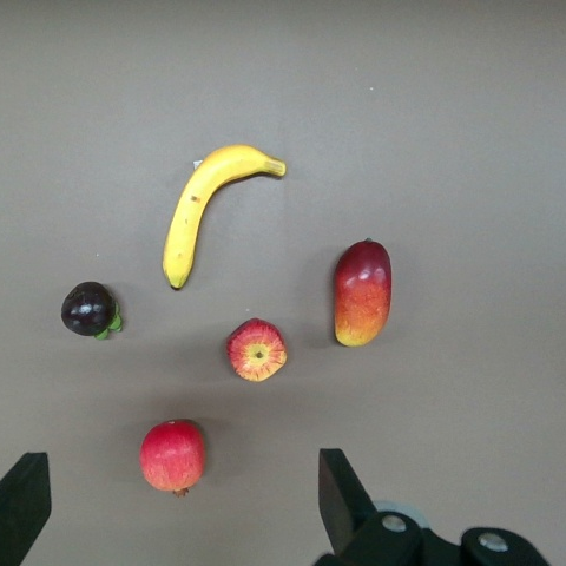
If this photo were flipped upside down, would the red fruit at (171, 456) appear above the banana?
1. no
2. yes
2
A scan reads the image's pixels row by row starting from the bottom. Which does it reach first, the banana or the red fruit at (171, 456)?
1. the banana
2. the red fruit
2
